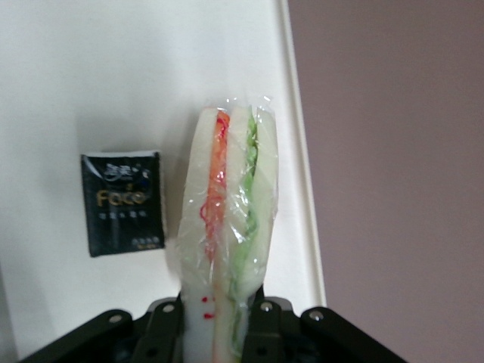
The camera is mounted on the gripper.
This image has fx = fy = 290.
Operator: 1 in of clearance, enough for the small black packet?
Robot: No.
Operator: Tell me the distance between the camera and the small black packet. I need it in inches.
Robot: 8.0
